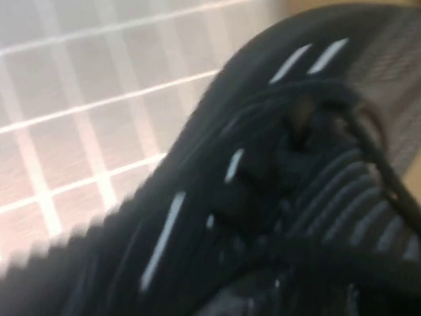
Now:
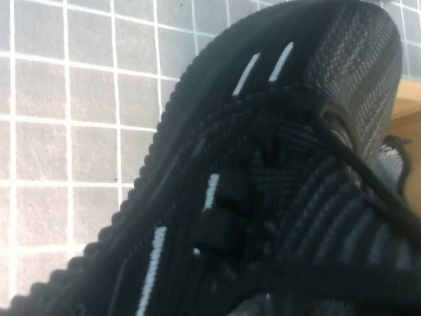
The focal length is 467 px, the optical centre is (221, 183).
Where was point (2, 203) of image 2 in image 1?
[122, 117]
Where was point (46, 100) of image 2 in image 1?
[123, 5]
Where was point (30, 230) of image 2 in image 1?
[155, 136]
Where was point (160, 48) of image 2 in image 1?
out of view
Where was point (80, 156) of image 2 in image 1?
[173, 53]
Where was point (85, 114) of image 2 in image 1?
[162, 8]
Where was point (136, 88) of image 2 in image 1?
out of view
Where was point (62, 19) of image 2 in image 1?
out of view
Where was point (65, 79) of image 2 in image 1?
out of view
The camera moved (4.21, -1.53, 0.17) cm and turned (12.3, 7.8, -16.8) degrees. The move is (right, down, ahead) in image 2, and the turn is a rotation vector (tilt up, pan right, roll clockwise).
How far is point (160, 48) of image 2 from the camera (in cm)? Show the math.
Same point in image 1: out of view, so can't triangulate
Depth by eye ≈ 41.9 cm
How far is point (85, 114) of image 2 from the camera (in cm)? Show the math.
Same point in image 1: (162, 8)
Lens distortion: small
Corrected for the turn = (162, 8) rotated by (-12.3, -7.8, 16.8) degrees = (139, 94)
Shift in x = 139 - 85 = 54 px
Pixels from centre = 139 - 221 = -82 px
Depth = (focal length * move right - pixels from centre * move ahead) / shift = (467 * 4.21 - (-82) * 0.17) / 54 = (1966.07 - (-13.94)) / 54 = 1980.01 / 54 = 36.7 cm
